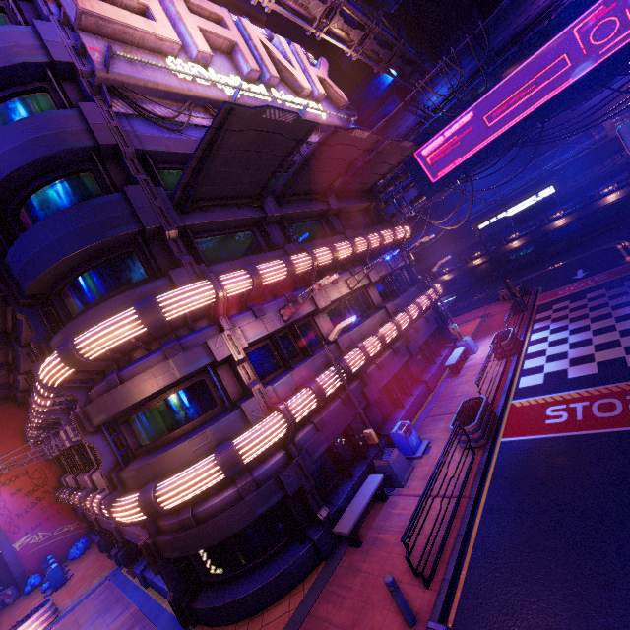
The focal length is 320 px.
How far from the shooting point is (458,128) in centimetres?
2172

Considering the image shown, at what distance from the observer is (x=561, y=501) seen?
7.78 meters

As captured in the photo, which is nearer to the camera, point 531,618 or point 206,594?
point 531,618

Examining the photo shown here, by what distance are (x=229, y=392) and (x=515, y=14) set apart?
2346cm

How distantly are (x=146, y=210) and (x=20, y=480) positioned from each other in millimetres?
25146

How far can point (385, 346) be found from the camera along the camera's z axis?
16.3m

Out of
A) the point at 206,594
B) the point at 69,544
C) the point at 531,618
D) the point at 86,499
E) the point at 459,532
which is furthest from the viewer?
the point at 69,544

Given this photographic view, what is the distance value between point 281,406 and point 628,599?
26.5 feet

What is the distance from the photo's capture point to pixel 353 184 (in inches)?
737

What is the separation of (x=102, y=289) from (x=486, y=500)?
43.0ft

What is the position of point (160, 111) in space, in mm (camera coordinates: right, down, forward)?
(-5766, -7608, 11789)

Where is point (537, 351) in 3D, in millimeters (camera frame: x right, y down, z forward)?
(11308, 1872, 15977)

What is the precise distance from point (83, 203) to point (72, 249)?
144cm

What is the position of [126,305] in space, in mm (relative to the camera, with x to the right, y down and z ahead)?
(-5554, -276, 9281)

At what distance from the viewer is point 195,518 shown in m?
9.35

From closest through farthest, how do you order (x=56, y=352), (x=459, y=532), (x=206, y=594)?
(x=459, y=532), (x=56, y=352), (x=206, y=594)

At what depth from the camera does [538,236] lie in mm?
39875

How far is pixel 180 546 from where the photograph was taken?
9.35 meters

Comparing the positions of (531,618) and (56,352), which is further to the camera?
(56,352)

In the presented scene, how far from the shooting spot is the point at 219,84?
1335 cm

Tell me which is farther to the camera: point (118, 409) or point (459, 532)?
point (118, 409)

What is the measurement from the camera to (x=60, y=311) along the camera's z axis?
10.3 metres

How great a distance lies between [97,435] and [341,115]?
20.3 m
